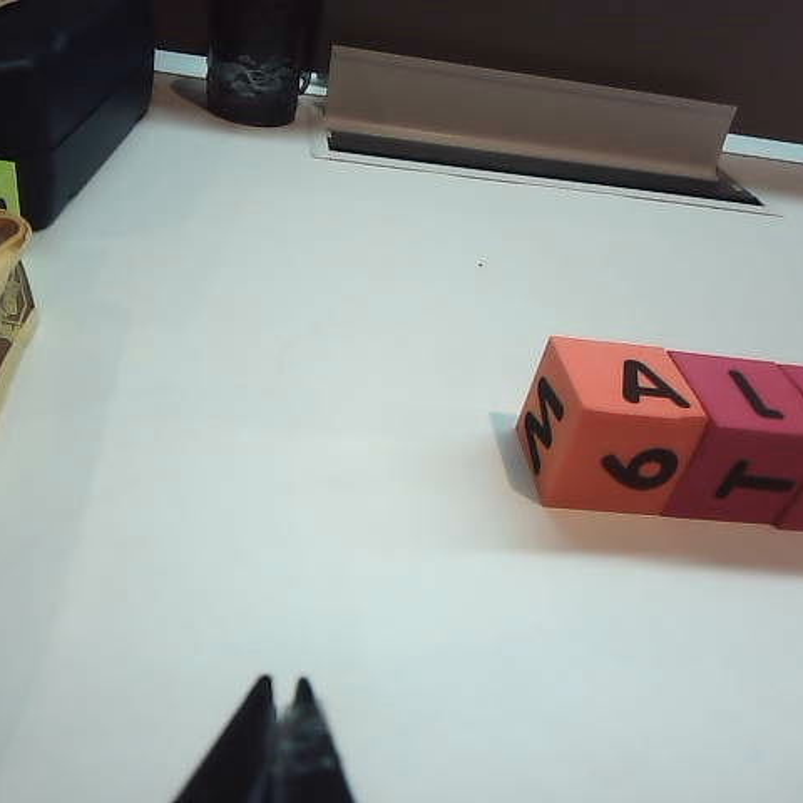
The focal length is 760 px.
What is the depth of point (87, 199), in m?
0.458
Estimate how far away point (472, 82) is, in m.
0.650
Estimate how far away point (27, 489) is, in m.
0.273
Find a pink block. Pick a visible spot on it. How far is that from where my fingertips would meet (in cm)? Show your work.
Where the fingertips would meet: pixel (281, 708), depth ≈ 9.5 cm
Pink block: pixel (763, 444), depth ≈ 28.8 cm
Ahead = object depth − fingertip depth = 28.8 − 9.5 = 19.3 cm
Right of the fingertips ≈ 16.3 cm
Down from the fingertips ≈ -2.3 cm
Total distance = √(ahead² + right² + down²) = √(19.3² + 16.3² + (-2.3)²) = 25.4 cm
